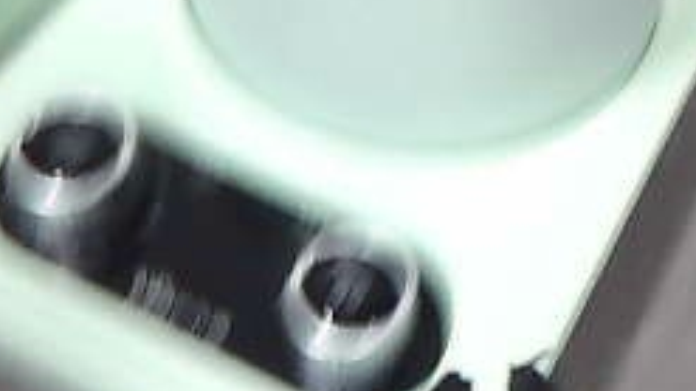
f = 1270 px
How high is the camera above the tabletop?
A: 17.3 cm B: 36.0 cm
B
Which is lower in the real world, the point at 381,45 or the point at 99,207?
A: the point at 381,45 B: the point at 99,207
B
